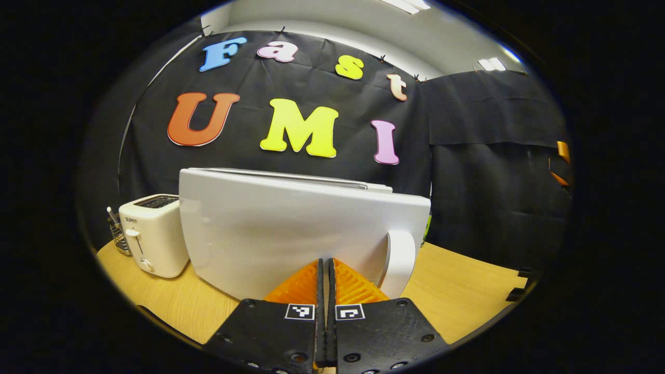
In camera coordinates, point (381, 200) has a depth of 0.14m.
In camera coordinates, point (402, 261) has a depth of 0.12m.
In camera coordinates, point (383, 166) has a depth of 0.82m.
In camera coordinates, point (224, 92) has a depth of 0.49m.
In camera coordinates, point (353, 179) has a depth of 0.76m.
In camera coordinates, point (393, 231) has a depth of 0.14m.
